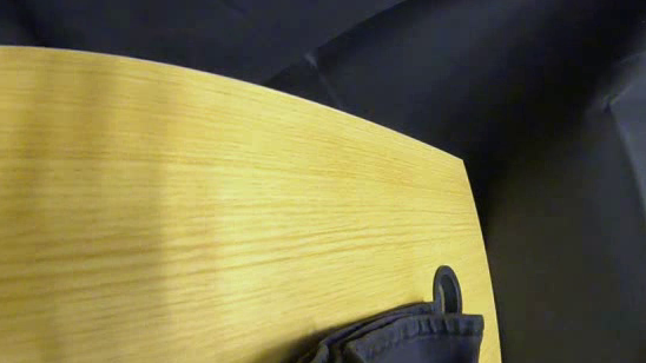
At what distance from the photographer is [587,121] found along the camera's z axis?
12.69 inches

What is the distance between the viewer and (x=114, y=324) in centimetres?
10.8

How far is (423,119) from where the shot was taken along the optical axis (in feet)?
1.544

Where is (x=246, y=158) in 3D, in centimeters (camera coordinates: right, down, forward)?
(-3.7, -1.4, 18.5)

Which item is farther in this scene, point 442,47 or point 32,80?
point 442,47

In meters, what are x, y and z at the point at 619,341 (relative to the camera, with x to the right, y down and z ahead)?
(0.303, 0.155, 0.259)

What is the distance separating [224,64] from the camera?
20.94 inches

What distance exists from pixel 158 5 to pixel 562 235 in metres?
0.602

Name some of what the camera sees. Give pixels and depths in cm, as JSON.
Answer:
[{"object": "pale wood-grain worktop", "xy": [35, 229], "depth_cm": 10.1}]

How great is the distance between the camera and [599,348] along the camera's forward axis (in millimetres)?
272

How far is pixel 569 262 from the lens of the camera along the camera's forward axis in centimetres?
31.6

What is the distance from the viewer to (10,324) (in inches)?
3.20

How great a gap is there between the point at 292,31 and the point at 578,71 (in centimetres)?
36.7

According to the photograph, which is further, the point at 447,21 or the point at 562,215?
the point at 447,21

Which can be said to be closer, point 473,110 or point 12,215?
point 12,215

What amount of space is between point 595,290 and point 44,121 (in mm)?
440

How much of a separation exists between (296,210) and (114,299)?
107mm

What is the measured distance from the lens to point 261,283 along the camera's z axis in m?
0.161
